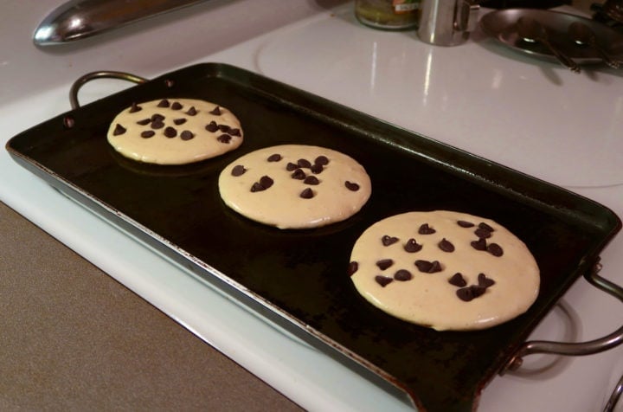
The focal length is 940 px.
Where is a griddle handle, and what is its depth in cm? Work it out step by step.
Position in the image: (99, 76)
Edge pixels: (69, 91), (146, 79)
Size in pixels = √((146 − 69)² + (91 − 79)²) = 78 px
Physical size ≈ 7.5 cm
Depth = focal length × physical size / size in pixels = 940 × 7.5 / 78 = 90.4 cm
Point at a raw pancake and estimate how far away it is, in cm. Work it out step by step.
Position in the image: (433, 264)
Edge pixels: (350, 257), (539, 283)
Size in pixels = √((539 − 350)² + (283 − 257)²) = 191 px
Physical size ≈ 15.2 cm
Depth = focal length × physical size / size in pixels = 940 × 15.2 / 191 = 74.8 cm
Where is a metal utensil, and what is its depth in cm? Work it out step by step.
Position in the image: (542, 37)
Edge pixels: (518, 19), (580, 71)
Size in pixels = √((580 − 518)² + (71 − 19)²) = 81 px
Physical size ≈ 9.5 cm
Depth = focal length × physical size / size in pixels = 940 × 9.5 / 81 = 110.2 cm
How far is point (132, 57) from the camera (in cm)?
103.4
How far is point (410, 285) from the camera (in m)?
0.737
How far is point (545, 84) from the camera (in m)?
1.054
